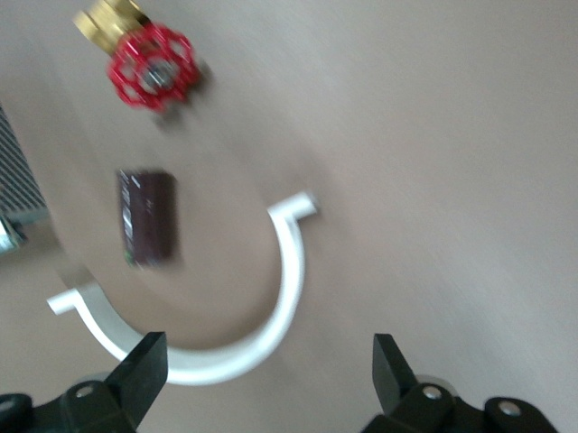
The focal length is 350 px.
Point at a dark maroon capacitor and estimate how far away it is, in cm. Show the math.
Location: (146, 219)
Edge pixels: (145, 171), (151, 265)
Size in the image = √((151 − 145)² + (265 − 171)²) = 94 px
True size ≈ 6.1 cm
Depth = focal length × true size ÷ size in the image = 350 × 6.1 ÷ 94 = 22.7 cm
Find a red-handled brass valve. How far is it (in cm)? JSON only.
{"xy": [149, 68], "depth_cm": 19.1}
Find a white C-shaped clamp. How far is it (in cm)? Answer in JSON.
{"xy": [287, 271], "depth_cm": 21.3}
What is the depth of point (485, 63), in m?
0.20
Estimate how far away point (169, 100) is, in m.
0.23
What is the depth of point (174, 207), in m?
0.24
